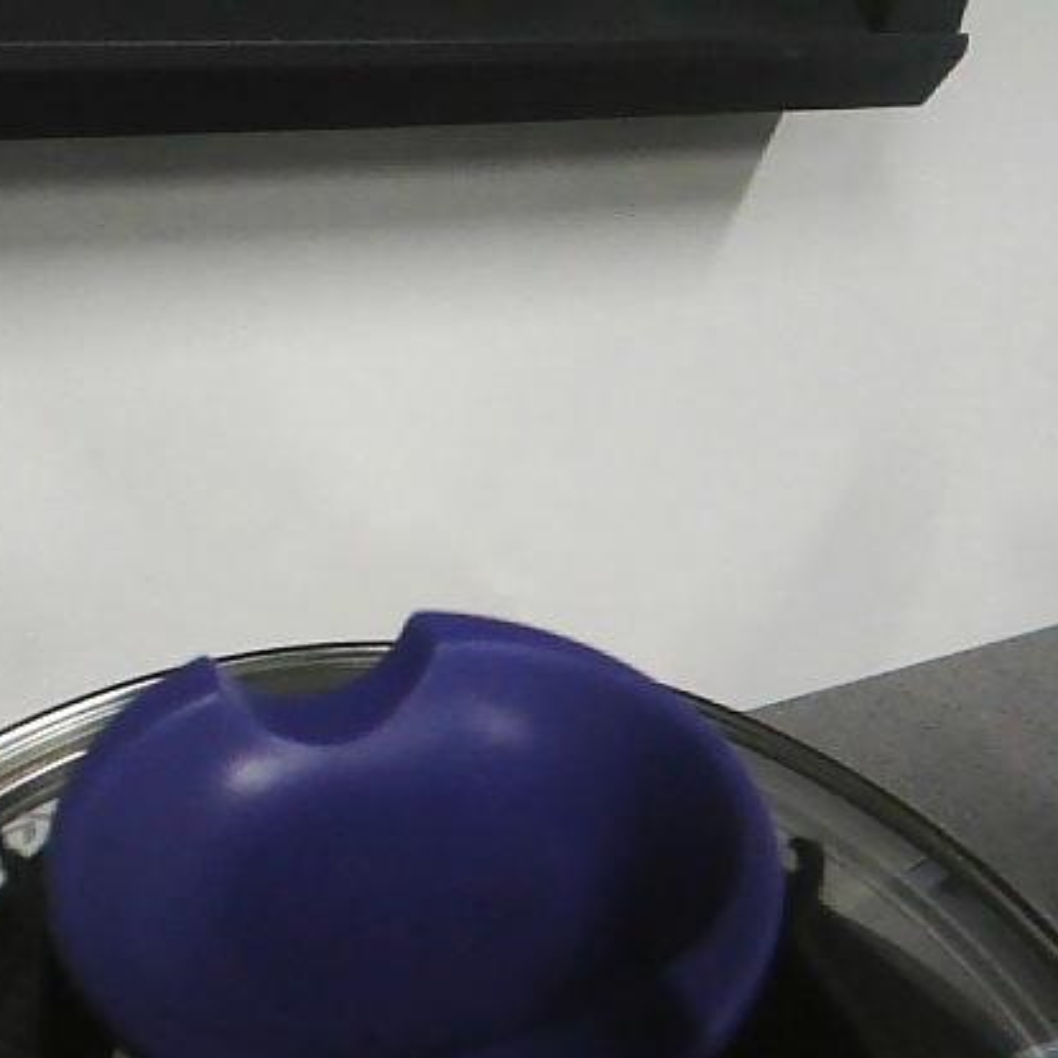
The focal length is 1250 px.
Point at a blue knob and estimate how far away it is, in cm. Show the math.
Pixel: (429, 911)
Endpoints: (66, 968), (767, 821)
Size in pixels = √((767 − 66)² + (968 − 821)²) = 716 px
Actual size ≈ 5.6 cm
Depth = focal length × actual size / size in pixels = 1250 × 5.6 / 716 = 9.8 cm
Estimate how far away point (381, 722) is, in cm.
11.3
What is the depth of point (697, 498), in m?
0.555
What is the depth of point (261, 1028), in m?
0.097
